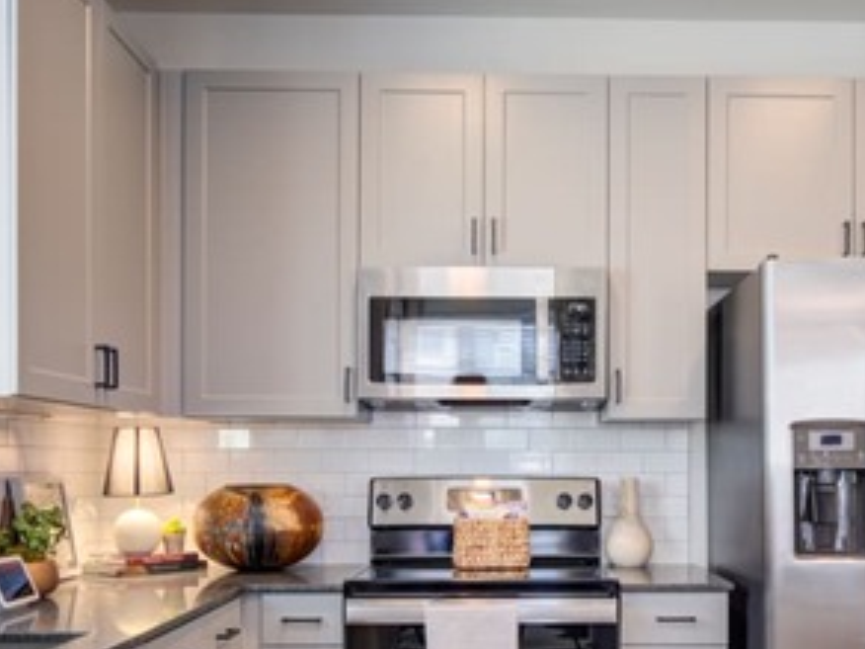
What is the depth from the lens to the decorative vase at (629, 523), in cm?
310.9
